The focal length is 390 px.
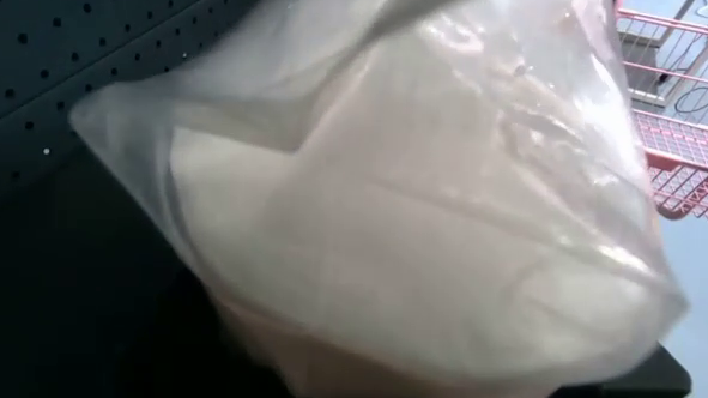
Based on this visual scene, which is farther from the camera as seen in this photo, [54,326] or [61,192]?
[61,192]

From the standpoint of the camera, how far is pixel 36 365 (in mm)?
212

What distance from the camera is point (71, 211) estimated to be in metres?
0.27

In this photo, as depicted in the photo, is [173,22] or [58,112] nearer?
[58,112]

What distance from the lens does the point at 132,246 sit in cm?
26.1

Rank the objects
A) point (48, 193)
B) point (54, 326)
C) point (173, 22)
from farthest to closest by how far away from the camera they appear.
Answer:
point (173, 22), point (48, 193), point (54, 326)

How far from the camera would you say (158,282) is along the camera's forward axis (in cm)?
24.8

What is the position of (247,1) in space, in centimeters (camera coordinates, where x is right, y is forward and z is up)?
(-11.7, 42.7, 21.4)

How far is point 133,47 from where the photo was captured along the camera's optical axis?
0.32 meters

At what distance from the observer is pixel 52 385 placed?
207mm

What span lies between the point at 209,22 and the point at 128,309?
28.8 cm

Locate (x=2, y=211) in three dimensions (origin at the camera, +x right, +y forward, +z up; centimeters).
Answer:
(-24.3, 26.6, -0.9)

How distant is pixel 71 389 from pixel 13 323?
57 mm

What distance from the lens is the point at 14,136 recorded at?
0.27 meters

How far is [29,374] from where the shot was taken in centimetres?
20.9

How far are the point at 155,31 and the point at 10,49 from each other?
113 mm

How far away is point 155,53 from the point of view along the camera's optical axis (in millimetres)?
345

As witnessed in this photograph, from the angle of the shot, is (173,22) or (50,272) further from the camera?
(173,22)

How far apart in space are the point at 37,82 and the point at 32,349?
17.8cm

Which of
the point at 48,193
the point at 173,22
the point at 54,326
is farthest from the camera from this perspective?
the point at 173,22

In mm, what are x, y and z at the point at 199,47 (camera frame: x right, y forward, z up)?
(-154, 388, 150)

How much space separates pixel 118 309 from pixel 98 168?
0.12 meters
